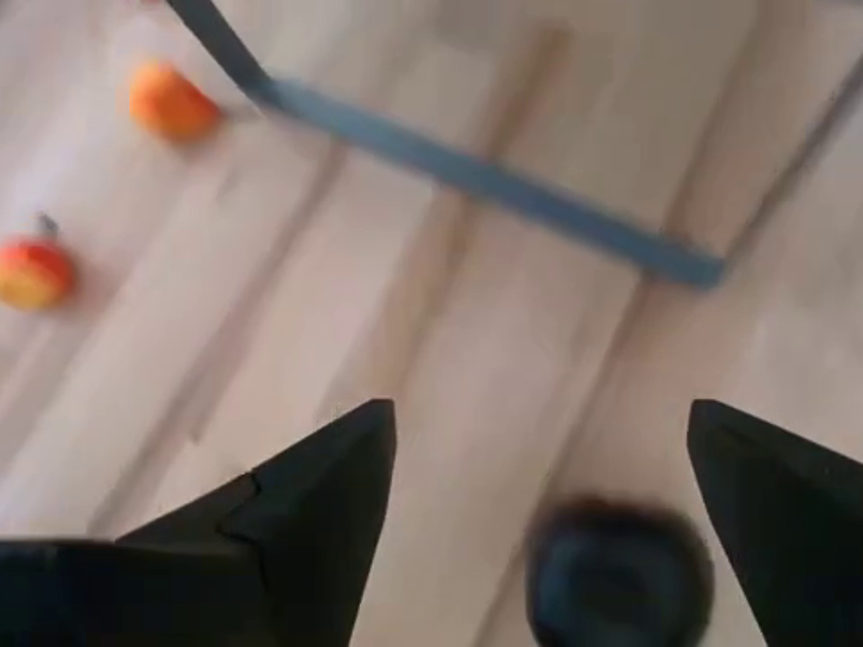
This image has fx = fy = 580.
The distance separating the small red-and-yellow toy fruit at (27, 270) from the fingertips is 0.25 m.
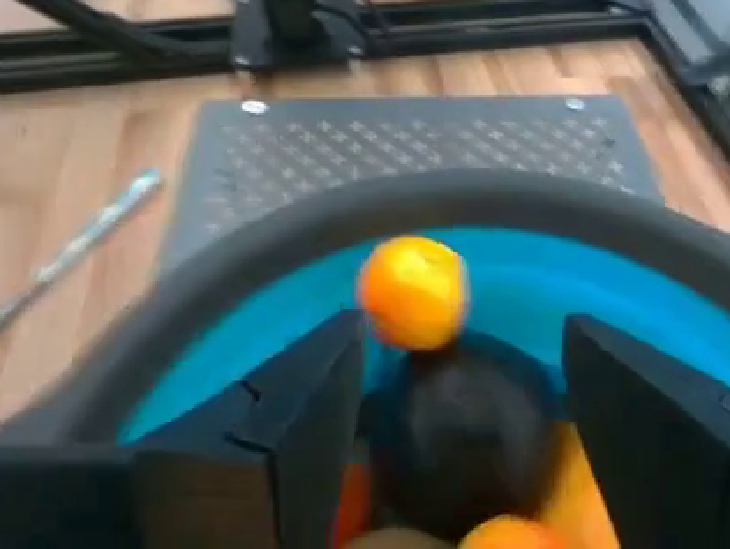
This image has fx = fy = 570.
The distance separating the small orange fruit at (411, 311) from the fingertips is 0.03 m.
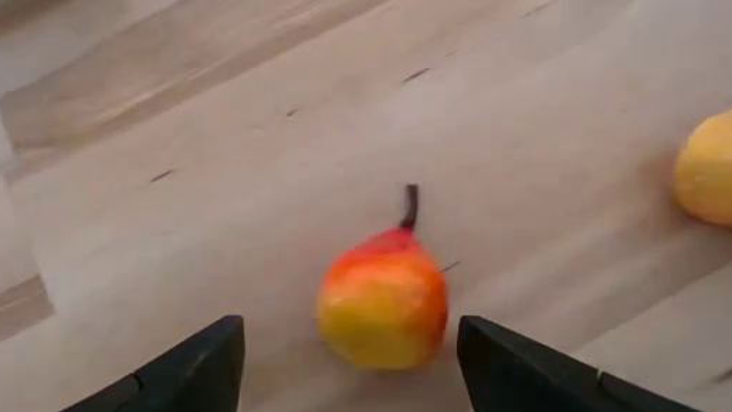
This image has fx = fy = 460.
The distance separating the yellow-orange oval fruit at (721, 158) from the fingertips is 0.09 m.
